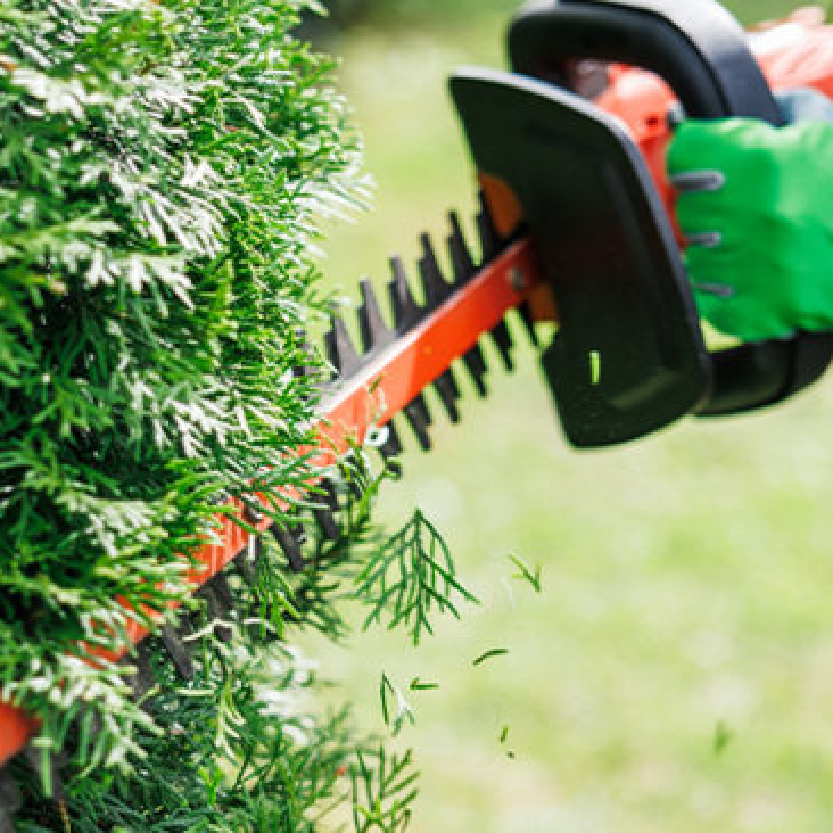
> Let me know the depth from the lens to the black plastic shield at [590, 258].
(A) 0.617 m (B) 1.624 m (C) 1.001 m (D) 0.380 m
(C) 1.001 m
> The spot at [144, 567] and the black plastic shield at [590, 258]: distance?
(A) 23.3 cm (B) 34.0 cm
(B) 34.0 cm
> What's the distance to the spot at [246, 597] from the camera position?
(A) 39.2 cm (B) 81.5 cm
(B) 81.5 cm
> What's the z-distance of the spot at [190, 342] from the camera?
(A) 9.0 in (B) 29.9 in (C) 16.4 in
(B) 29.9 in
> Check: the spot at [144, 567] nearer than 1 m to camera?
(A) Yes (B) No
(A) Yes
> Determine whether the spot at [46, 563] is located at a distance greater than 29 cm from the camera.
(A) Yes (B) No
(A) Yes
